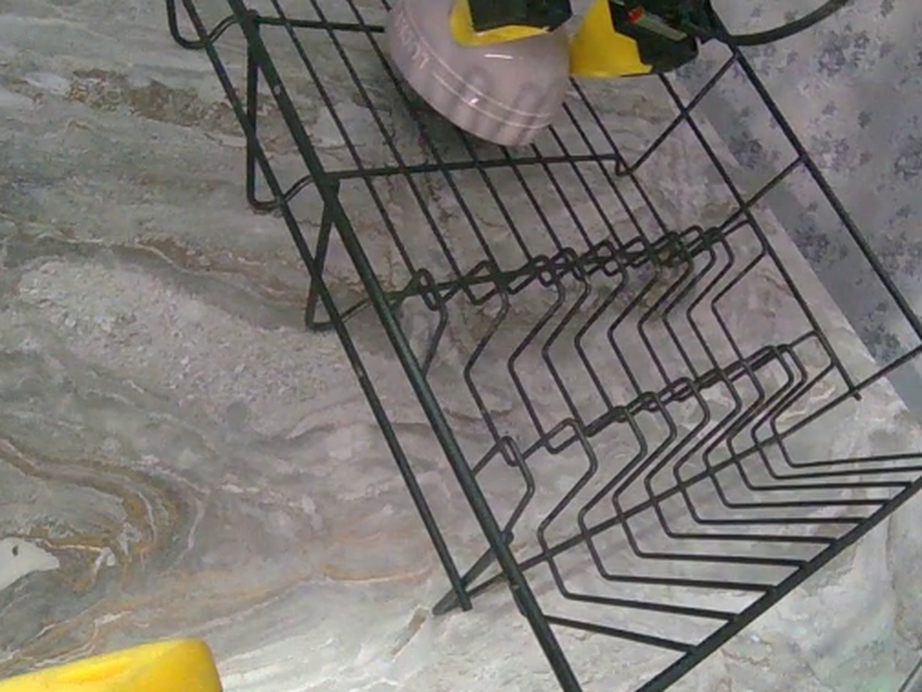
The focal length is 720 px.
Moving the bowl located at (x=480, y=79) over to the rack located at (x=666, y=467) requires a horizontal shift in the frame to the right.
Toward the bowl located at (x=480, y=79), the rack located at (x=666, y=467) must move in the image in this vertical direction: up.
